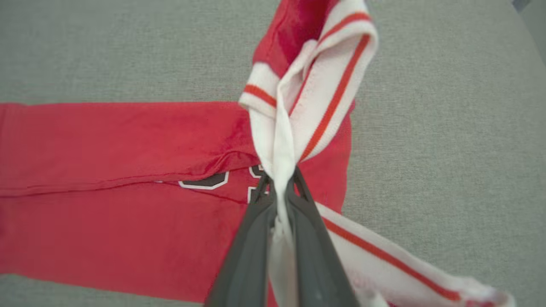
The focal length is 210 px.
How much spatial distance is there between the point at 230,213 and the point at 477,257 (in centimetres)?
21.4

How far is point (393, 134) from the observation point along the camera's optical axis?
195 mm

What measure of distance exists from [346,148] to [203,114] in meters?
0.129

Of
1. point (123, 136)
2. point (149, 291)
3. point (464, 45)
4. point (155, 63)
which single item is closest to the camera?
point (149, 291)

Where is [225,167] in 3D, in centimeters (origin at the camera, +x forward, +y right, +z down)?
(17.5, -3.9, 1.3)

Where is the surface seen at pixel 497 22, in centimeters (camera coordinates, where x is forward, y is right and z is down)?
(25.1, 28.8, -16.7)

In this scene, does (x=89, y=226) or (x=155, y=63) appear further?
(x=155, y=63)

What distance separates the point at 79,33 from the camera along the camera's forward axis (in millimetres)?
215

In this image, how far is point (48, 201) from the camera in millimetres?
171

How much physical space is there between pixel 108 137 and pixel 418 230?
0.280 metres

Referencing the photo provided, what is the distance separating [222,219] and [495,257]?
0.239m

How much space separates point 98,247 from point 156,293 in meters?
0.060

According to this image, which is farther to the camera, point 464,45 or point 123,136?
point 464,45

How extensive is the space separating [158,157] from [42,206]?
0.356 feet

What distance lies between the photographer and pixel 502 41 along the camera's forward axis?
0.790ft

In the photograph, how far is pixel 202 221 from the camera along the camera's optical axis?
0.556ft

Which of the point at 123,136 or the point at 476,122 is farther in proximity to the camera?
the point at 476,122

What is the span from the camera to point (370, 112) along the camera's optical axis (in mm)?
200

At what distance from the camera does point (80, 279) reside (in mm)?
161

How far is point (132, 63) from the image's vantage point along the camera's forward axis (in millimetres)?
204

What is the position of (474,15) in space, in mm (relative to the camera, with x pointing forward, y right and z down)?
(249, 253, -172)

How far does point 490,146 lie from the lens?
0.655ft

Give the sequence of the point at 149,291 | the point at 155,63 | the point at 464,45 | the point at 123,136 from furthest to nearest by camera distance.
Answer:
1. the point at 464,45
2. the point at 155,63
3. the point at 123,136
4. the point at 149,291
